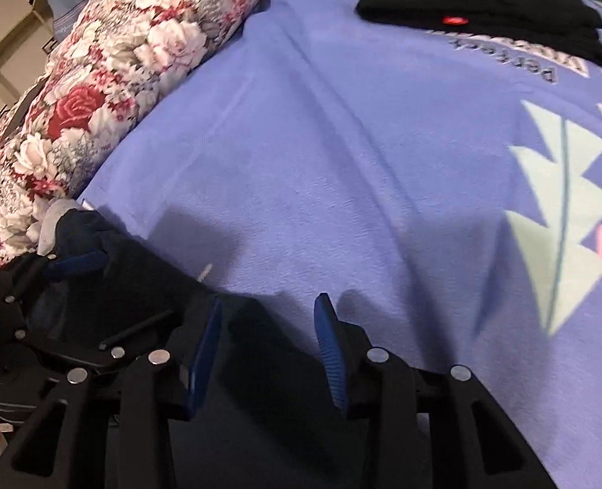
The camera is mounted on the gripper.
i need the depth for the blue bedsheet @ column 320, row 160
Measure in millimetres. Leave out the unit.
188
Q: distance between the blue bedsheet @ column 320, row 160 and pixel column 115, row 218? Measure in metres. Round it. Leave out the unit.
0.21
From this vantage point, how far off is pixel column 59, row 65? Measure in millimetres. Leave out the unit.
239
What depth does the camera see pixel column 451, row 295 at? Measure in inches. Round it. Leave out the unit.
5
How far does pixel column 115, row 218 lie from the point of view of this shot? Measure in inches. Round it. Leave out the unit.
10
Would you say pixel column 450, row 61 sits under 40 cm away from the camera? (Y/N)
Y
